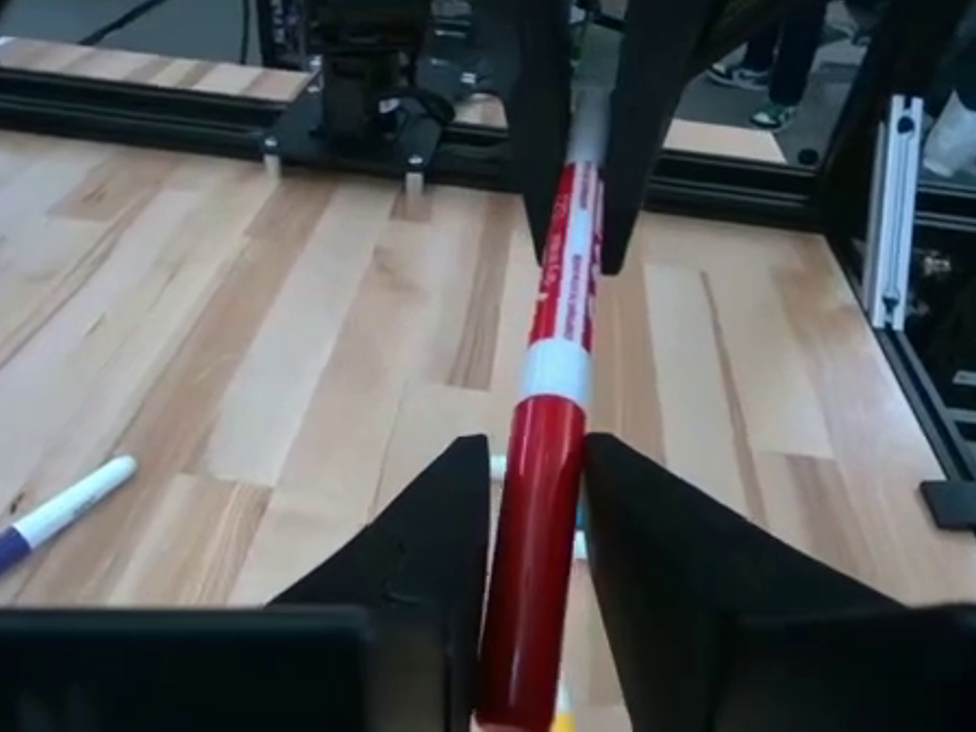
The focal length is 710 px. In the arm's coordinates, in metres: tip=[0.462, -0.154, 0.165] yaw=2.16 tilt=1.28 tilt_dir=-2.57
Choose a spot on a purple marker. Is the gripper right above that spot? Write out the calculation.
Purple marker: at (53, 515)
Spot straight below the gripper: (541, 470)
Offset right in the image ≈ -0.173 m
Offset up in the image ≈ 0.107 m, after correcting for the viewing angle (in raw pixels, the point is below the landing spot)
Image right, in the arm's axes = (cos(yaw), sin(yaw)) = (cos(2.16), sin(2.16)) = (-0.556, 0.831)
Image up, in the arm's axes = (-sin(yaw), cos(yaw)) = (-0.831, -0.556)
Move = offset right · image right + offset up · image up = -0.173 · (-0.556, 0.831) + 0.107 · (-0.831, -0.556) = (0.007, -0.203) m
Target = tip + move = (0.462, -0.154) + (0.007, -0.203) = (0.469, -0.357) m
Length of the move = √(0.007² + (-0.203)²) = 0.203 m
Lined up (within 0.02 m)? 0.203 ≥ 0.02, so no
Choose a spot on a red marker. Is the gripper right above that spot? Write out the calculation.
Red marker: at (531, 559)
Spot straight below the gripper: (541, 470)
Offset right in the image ≈ -0.003 m
Offset up in the image ≈ -0.021 m
Image right, in the arm's axes = (cos(yaw), sin(yaw)) = (cos(2.16), sin(2.16)) = (-0.556, 0.831)
Image up, in the arm's axes = (-sin(yaw), cos(yaw)) = (-0.831, -0.556)
Move = offset right · image right + offset up · image up = -0.003 · (-0.556, 0.831) + (-0.021) · (-0.831, -0.556) = (0.019, 0.009) m
Target = tip + move = (0.462, -0.154) + (0.019, 0.009) = (0.481, -0.145) m
Length of the move = √(0.019² + 0.009²) = 0.021 m
Lined up (within 0.02 m)? 0.021 ≥ 0.02, so no
